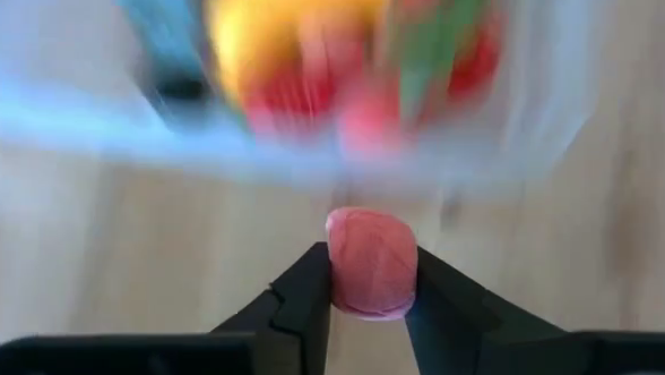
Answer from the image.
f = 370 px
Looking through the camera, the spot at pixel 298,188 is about 15 centimetres away.
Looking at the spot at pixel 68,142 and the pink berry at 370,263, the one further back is the spot at pixel 68,142.
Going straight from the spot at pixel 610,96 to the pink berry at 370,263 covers 13 centimetres.
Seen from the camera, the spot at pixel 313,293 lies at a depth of 7 centimetres.
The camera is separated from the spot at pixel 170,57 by 16 centimetres.
